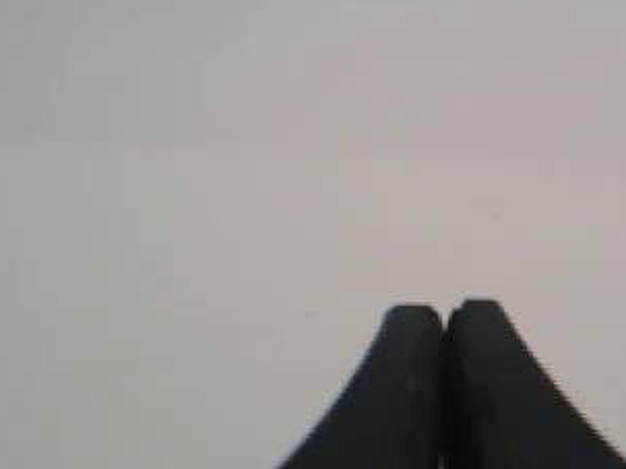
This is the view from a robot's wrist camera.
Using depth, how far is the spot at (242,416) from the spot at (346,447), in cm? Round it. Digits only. 28
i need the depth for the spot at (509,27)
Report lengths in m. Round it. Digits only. 0.60
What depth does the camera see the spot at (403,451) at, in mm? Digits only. 84
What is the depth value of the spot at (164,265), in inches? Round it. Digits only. 17
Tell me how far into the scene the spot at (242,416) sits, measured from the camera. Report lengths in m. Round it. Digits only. 0.36
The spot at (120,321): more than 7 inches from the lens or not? Yes
